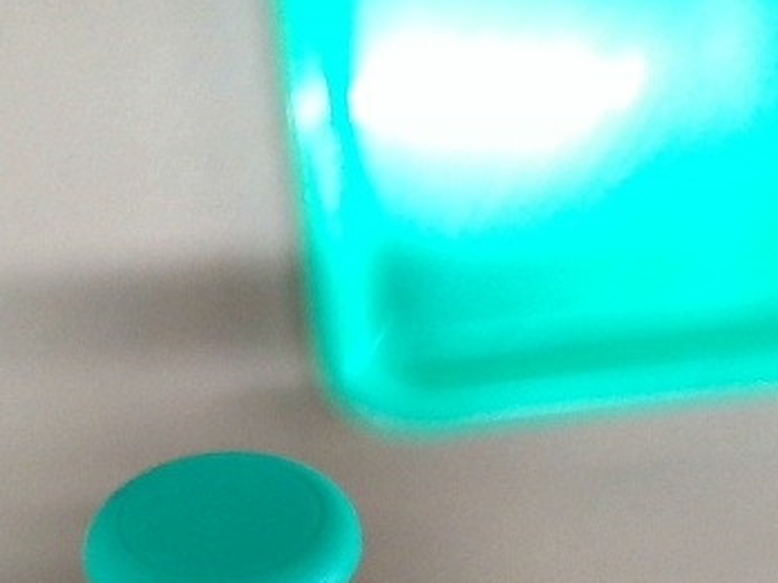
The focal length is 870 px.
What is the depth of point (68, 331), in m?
0.278
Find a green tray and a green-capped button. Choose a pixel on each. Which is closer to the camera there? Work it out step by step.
Green tray: pixel (653, 115), depth: about 26.1 cm
Green-capped button: pixel (217, 546), depth: about 12.4 cm
Compare the depths: 12.4 < 26.1
Closer to the camera: green-capped button
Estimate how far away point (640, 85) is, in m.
0.259
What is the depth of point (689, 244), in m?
0.268
